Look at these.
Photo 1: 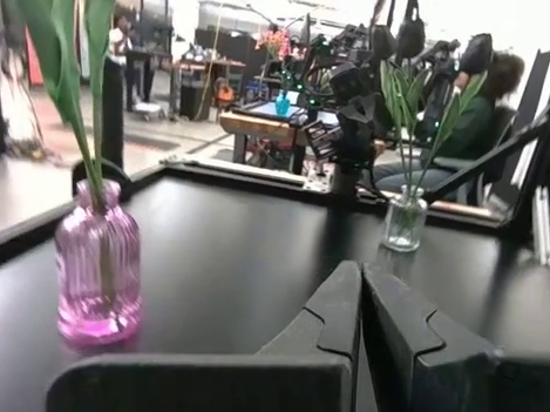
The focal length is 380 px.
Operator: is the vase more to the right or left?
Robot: left
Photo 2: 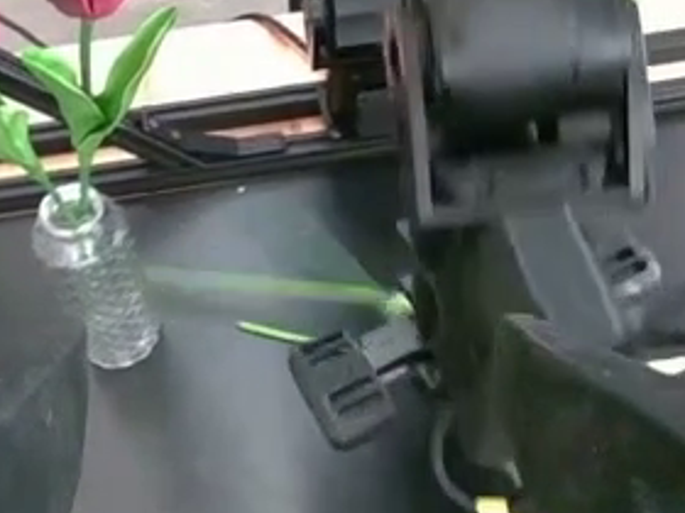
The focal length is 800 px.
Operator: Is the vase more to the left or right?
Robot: left
